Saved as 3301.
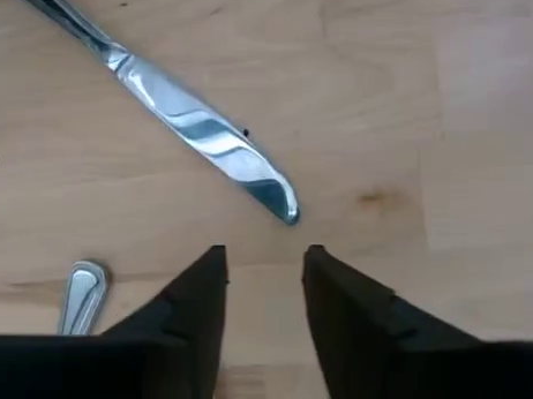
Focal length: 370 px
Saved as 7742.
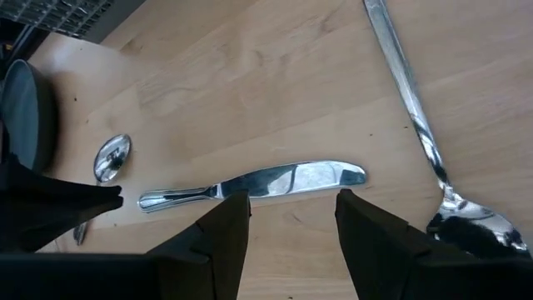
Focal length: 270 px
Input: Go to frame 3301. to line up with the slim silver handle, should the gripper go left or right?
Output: left
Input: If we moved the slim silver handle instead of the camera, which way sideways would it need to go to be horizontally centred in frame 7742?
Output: left
